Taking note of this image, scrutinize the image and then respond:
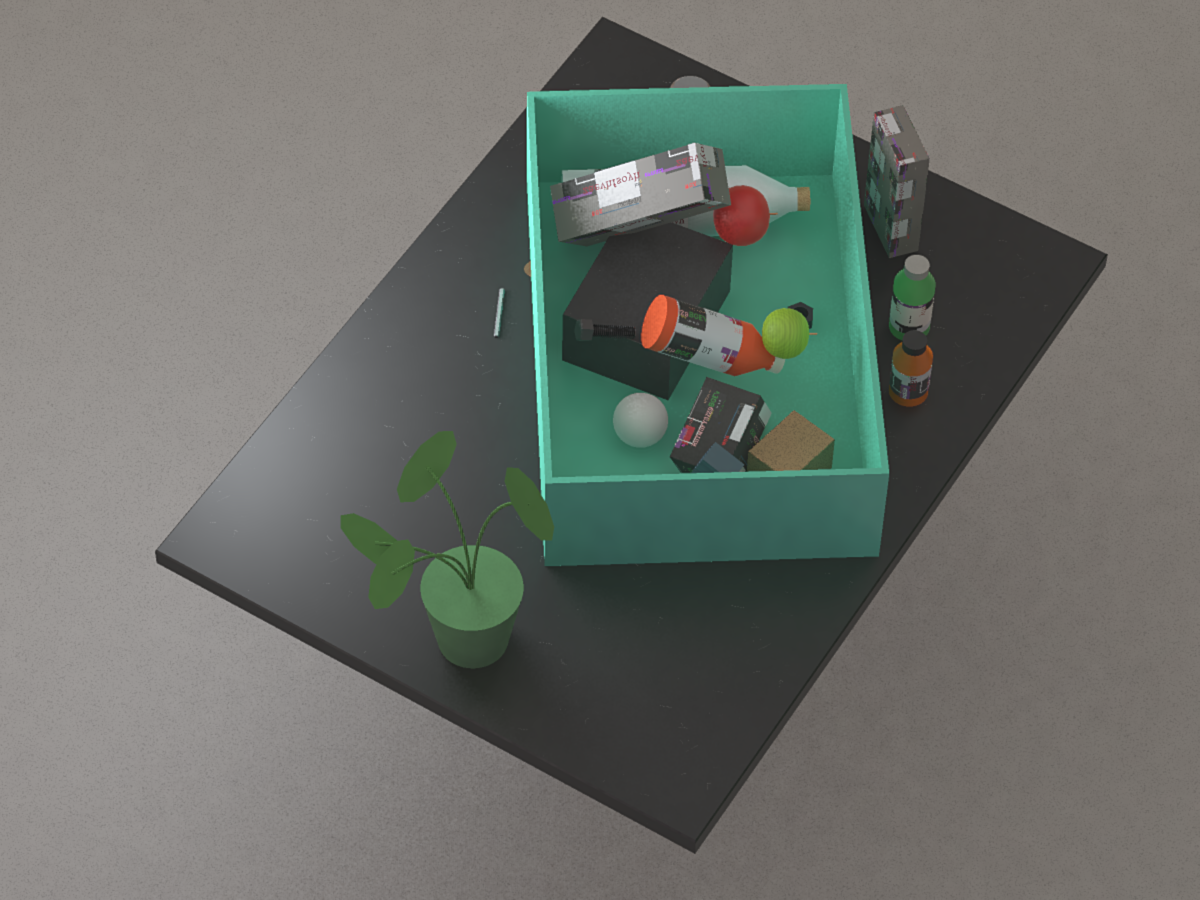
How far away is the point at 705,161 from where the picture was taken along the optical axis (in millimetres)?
4797

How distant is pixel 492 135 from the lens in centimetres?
598.1

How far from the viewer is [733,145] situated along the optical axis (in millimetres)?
5028

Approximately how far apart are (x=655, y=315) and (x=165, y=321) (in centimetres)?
121.6

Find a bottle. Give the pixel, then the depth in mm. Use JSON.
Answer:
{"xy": [911, 369], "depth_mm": 4814}

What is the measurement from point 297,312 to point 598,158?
87.8cm

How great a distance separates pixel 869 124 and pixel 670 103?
109.7 centimetres

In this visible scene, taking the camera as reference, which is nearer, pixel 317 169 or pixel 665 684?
pixel 665 684

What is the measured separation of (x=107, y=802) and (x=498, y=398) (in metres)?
0.861

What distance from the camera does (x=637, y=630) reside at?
4673 mm

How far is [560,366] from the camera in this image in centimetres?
489.7

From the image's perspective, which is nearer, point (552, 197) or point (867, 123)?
point (552, 197)

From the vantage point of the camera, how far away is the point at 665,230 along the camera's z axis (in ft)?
16.095

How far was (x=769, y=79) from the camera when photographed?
19.866 feet

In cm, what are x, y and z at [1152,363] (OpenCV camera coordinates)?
(80.1, -12.5, 574.5)

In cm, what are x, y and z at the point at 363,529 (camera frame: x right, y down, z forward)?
(-27.0, 9.1, 451.7)

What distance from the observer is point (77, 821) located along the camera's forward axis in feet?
17.285

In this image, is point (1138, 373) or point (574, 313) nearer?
point (574, 313)
